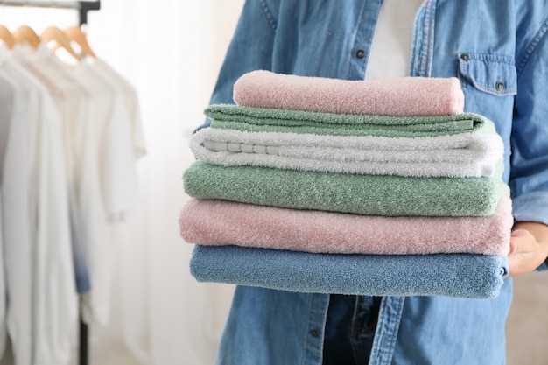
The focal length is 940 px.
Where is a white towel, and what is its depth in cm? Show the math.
Pixel: (353, 151)
Opposite edges: (190, 146), (500, 157)
Apparent span = sqrt((500 - 190)^2 + (157 - 146)^2) = 310 px
Real span: about 34.1 cm
Depth = focal length * real span / apparent span = 940 * 34.1 / 310 = 103.4 cm
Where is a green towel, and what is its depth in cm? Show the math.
Pixel: (346, 190)
Opposite edges: (183, 179), (509, 193)
Apparent span = sqrt((509 - 183)^2 + (193 - 179)^2) = 326 px
Real span: about 35.7 cm
Depth = focal length * real span / apparent span = 940 * 35.7 / 326 = 102.9 cm
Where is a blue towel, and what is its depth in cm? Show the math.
Pixel: (353, 271)
Opposite edges: (190, 266), (502, 279)
Apparent span = sqrt((502 - 190)^2 + (279 - 266)^2) = 312 px
Real span: about 34.4 cm
Depth = focal length * real span / apparent span = 940 * 34.4 / 312 = 103.6 cm
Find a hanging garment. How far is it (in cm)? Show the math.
Pixel: (112, 186)
Opposite edges: (104, 322), (109, 83)
Apparent span = sqrt((109 - 104)^2 + (322 - 83)^2) = 239 px
Real span: about 53.3 cm
Depth = focal length * real span / apparent span = 940 * 53.3 / 239 = 209.6 cm
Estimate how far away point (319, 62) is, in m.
1.32
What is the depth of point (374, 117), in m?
1.05
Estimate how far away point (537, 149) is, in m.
1.30
